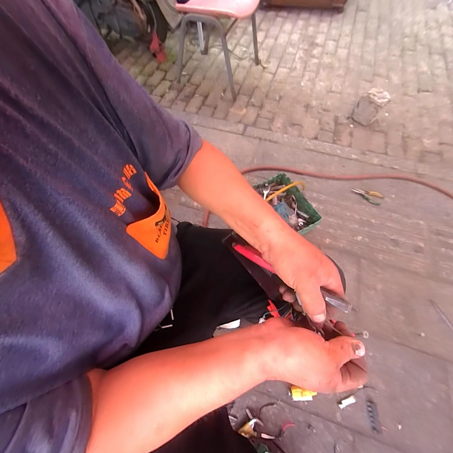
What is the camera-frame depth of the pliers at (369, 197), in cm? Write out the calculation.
Edge pixels: (351, 188), (381, 203)
Actual size across the line of sight ≈ 17.5 cm
Size in the image = sqrt((381 - 351)^2 + (203 - 188)^2) = 34 px
Focal length ≈ 190 px
Distance = focal length * actual size / size in the image = 190 * 17.5 / 34 = 97.8 cm
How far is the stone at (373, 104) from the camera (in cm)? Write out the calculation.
Edge pixels: (383, 89), (357, 123)
Actual size across the line of sight ≈ 27.4 cm
Size in the image = sqrt((383 - 357)^2 + (123 - 89)^2) = 43 px
Distance = focal length * actual size / size in the image = 190 * 27.4 / 43 = 121.1 cm
